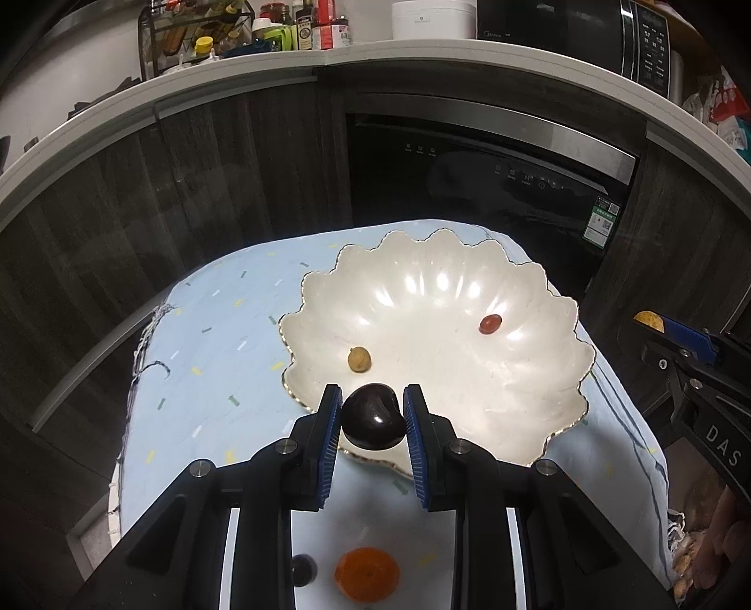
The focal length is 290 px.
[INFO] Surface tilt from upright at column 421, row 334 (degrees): 87 degrees
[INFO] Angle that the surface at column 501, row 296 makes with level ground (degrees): 50 degrees
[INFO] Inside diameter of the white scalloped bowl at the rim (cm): 27.1 centimetres
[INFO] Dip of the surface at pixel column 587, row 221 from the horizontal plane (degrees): 88 degrees
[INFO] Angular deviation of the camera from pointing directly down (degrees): 46 degrees
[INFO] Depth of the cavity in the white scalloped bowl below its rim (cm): 6.1 centimetres
